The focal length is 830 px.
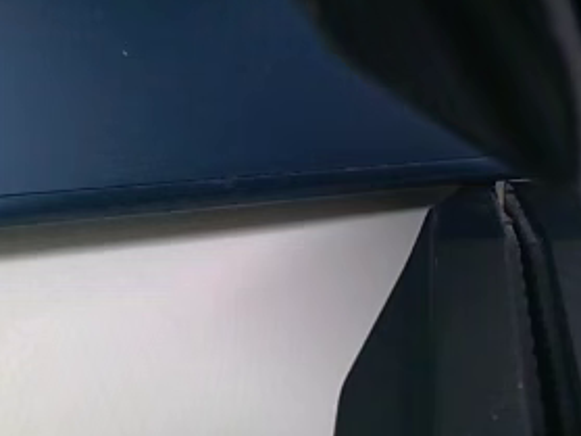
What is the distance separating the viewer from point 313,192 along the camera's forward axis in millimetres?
94

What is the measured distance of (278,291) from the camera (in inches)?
3.79

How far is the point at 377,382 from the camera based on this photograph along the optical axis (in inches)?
2.53

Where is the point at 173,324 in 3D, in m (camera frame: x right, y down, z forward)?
(-0.012, 0.012, 0.096)

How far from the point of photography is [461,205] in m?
0.078

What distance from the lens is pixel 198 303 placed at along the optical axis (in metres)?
0.096

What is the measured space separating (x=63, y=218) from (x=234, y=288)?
20mm

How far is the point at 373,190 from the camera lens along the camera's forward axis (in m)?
0.093

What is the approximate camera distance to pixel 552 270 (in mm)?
68

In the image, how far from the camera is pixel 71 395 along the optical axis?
0.094m

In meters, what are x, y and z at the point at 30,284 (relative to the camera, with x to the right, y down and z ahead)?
(-0.027, 0.007, 0.093)

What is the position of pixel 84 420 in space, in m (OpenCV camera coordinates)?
(-0.021, 0.021, 0.094)

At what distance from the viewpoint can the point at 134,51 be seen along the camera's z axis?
0.089 metres
